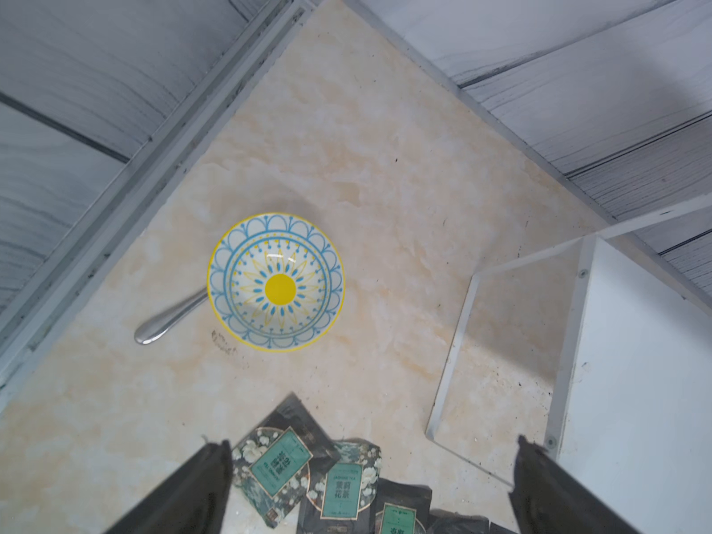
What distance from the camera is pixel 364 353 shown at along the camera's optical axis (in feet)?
1.095

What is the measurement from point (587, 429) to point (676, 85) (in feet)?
1.246

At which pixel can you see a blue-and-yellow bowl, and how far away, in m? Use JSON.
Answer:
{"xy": [276, 282], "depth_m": 0.310}

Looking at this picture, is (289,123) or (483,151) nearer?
(289,123)

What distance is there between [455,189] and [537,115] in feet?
0.524

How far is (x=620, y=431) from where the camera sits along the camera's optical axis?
0.209 m

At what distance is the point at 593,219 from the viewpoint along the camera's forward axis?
1.602ft

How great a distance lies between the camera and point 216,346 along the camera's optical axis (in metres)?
0.293

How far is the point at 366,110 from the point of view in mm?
403

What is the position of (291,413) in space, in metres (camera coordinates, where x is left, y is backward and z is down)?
(0.065, -0.299, 0.140)

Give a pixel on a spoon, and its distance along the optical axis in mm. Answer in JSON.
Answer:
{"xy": [168, 318], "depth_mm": 285}

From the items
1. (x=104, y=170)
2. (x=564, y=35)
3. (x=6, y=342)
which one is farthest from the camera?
(x=564, y=35)

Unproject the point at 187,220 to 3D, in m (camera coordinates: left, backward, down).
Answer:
(0.172, -0.311, -0.044)

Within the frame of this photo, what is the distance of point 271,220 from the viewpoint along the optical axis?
0.287 m

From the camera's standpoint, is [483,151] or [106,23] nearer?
[106,23]

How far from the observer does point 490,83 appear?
432 mm

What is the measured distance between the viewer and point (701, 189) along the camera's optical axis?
42.0 centimetres

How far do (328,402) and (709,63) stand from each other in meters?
0.515

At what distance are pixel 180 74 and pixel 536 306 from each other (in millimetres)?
516
